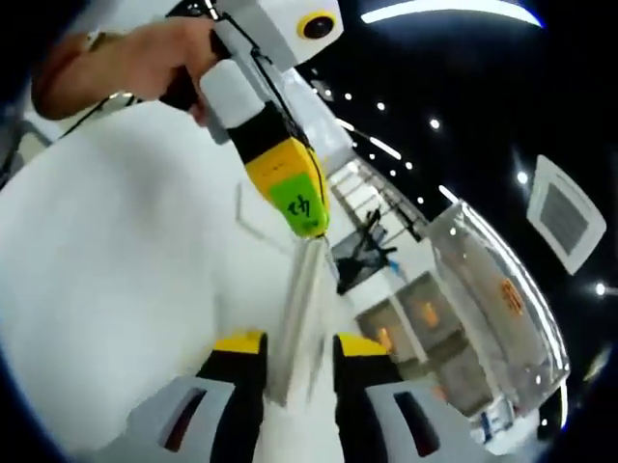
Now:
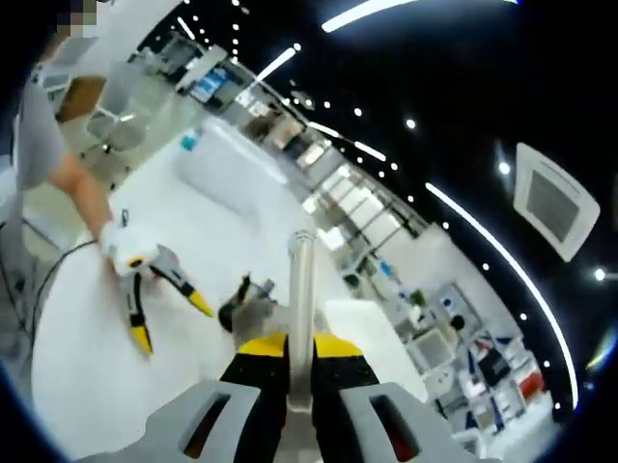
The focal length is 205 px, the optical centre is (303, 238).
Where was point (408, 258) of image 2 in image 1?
[412, 259]
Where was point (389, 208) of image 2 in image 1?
[395, 209]
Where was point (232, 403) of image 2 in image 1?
on the gripper
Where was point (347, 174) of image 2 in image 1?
[356, 169]
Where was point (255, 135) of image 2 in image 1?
hidden
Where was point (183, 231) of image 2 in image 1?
hidden
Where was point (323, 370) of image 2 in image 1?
on the gripper
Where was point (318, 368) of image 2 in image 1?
on the gripper
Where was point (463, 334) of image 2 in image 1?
hidden
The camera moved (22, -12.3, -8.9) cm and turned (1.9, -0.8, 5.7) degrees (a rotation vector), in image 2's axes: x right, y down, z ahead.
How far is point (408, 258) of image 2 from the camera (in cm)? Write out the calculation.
Match in image 1: (412, 259)
Lens distortion: too large to triangulate
Depth ≈ 499.8 cm
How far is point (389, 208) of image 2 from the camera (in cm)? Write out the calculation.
Match in image 1: (395, 209)
Lens distortion: too large to triangulate
Depth ≈ 549.7 cm
